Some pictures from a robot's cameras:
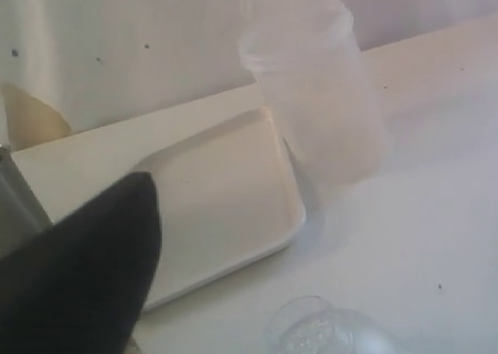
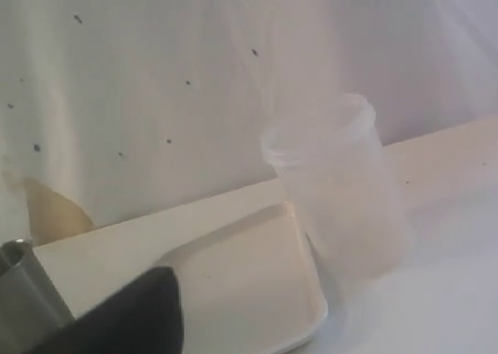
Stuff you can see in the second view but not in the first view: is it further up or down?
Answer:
Up
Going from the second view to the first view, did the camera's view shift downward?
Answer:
Yes
